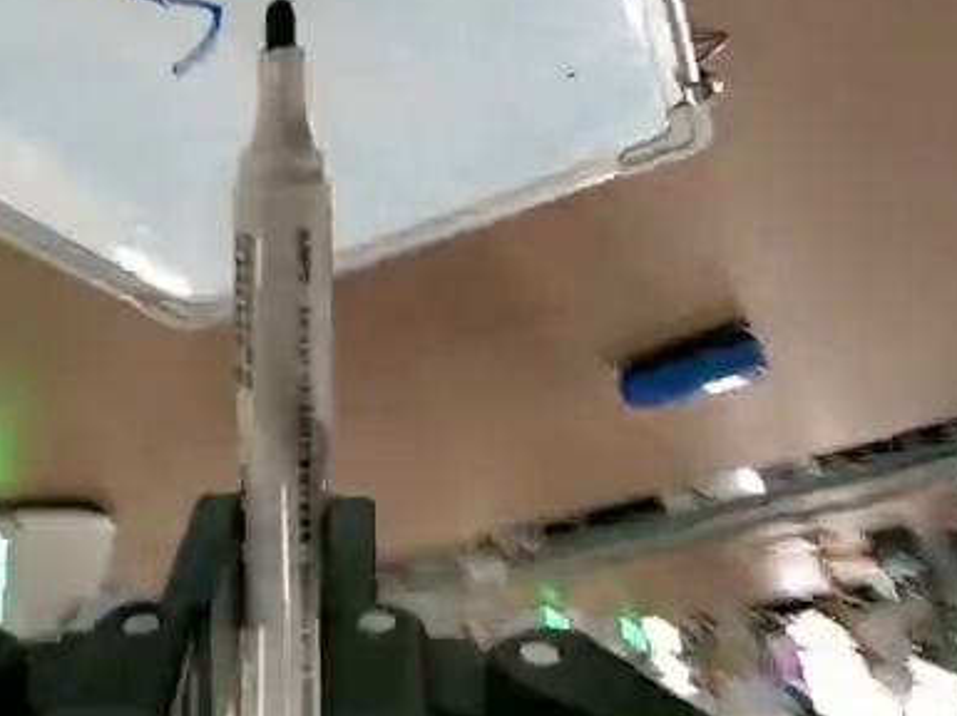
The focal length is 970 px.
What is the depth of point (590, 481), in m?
1.147
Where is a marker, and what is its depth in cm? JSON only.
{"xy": [282, 195], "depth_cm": 13.3}
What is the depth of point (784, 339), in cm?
79.3
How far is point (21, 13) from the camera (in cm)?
31.0
